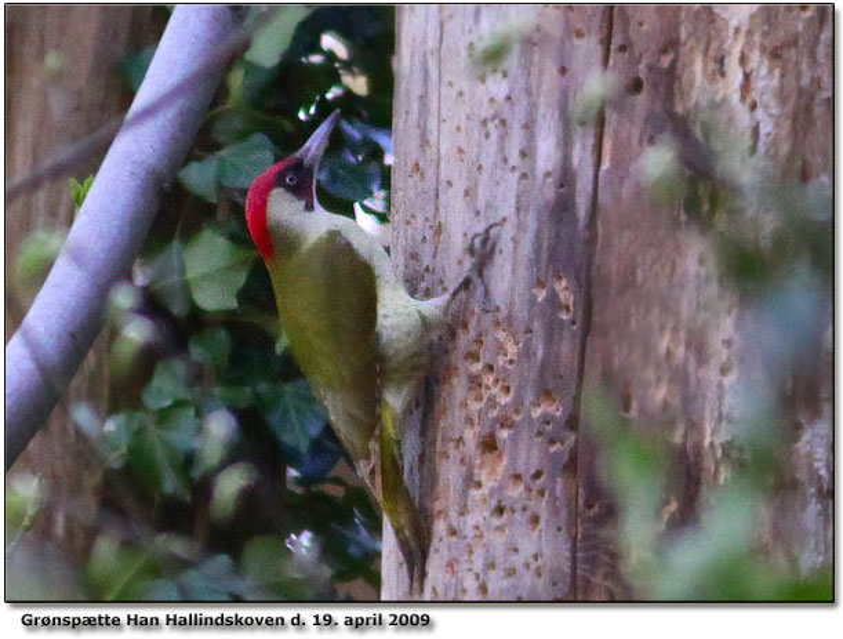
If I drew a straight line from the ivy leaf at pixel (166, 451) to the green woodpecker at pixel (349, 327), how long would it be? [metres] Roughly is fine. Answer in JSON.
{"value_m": 0.18}
